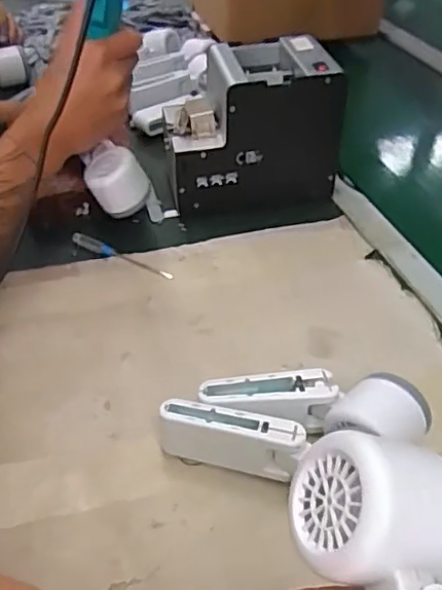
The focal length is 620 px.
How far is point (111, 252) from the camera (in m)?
0.661
